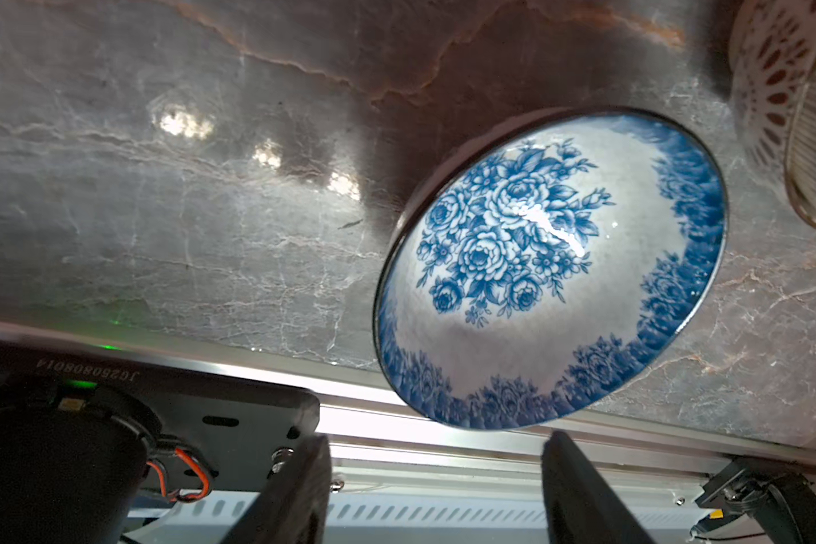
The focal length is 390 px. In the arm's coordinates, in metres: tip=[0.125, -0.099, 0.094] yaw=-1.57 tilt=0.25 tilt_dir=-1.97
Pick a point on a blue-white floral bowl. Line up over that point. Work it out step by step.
Blue-white floral bowl: pixel (549, 268)
Where the gripper would land: (405, 321)
Error right in the image: about 0.069 m
Error up in the image: about -0.011 m, ignoring height (the point only appears above the landing spot because of the viewpoint)
Image right, in the arm's axes = (cos(yaw), sin(yaw)) = (cos(-1.57), sin(-1.57)) = (0.001, -1.000)
Image up, in the arm's axes = (-sin(yaw), cos(yaw)) = (1.000, 0.001)
Move = error right * image right + error up * image up = 0.069 * (0.001, -1.000) + (-0.011) * (1.000, 0.001) = (-0.011, -0.069) m
Target = tip + move = (0.125, -0.099) + (-0.011, -0.069) = (0.114, -0.168) m
Length of the move = sqrt((-0.011)^2 + (-0.069)^2) = 0.070 m
Lined up to begin with (within 0.02 m)? 0.070 >= 0.02, so no
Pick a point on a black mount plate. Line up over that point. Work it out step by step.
Black mount plate: pixel (246, 409)
Where the gripper would land: (405, 321)
Error right in the image: about -0.073 m
Error up in the image: about -0.070 m
Image right, in the arm's axes = (cos(yaw), sin(yaw)) = (cos(-1.57), sin(-1.57)) = (0.001, -1.000)
Image up, in the arm's axes = (-sin(yaw), cos(yaw)) = (1.000, 0.001)
Move = error right * image right + error up * image up = -0.073 * (0.001, -1.000) + (-0.070) * (1.000, 0.001) = (-0.070, 0.073) m
Target = tip + move = (0.125, -0.099) + (-0.070, 0.073) = (0.055, -0.026) m
Length of the move = sqrt((-0.070)^2 + 0.073^2) = 0.101 m
Lined up to begin with (within 0.02 m)? 0.101 >= 0.02, so no
